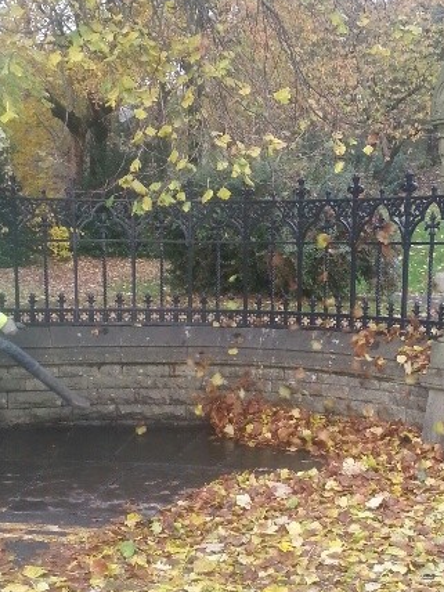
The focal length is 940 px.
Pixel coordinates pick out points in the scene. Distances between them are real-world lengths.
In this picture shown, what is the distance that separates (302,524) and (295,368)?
323 centimetres

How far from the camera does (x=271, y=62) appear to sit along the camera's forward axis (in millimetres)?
9955

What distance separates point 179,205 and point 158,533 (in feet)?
15.0

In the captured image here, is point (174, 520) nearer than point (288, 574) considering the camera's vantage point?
No

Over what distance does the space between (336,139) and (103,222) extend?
258 centimetres

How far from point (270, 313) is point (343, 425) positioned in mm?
1426

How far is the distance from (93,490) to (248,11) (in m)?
4.38

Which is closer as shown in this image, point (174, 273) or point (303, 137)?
point (174, 273)

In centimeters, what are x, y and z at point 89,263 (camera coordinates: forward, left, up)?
(1667, 232, 56)

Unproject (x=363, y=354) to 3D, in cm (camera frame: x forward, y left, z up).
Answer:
(829, -124, -52)

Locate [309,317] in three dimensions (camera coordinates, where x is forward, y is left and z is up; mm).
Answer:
(9138, -843, -211)

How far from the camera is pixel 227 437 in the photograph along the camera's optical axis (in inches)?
353

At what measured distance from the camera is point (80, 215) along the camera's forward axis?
9.08 metres

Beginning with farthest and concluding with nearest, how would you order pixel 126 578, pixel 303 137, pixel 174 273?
pixel 303 137, pixel 174 273, pixel 126 578

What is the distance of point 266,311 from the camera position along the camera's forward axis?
9.28 meters

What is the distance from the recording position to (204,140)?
850 cm

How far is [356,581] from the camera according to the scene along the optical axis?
16.2 feet

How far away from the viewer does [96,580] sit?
4.97 m

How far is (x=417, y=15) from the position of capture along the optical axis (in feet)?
51.9

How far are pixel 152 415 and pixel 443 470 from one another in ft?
11.4

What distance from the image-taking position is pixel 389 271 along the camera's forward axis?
10450 millimetres

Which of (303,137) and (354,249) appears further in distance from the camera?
(303,137)

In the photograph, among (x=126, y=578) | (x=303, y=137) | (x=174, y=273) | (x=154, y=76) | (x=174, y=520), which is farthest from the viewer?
(x=303, y=137)
